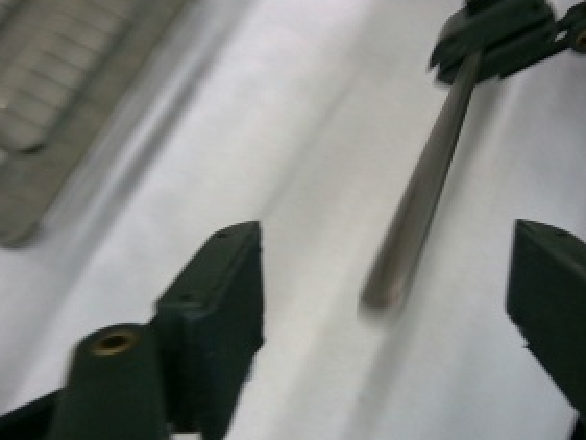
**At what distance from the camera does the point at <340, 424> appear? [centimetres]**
18.1cm.

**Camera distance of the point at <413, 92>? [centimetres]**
21.2cm.

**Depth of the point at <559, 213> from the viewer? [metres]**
0.199m.

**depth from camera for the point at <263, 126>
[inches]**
8.2in.

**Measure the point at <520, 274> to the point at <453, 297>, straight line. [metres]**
0.104m.

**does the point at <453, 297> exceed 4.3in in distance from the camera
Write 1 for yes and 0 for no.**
1

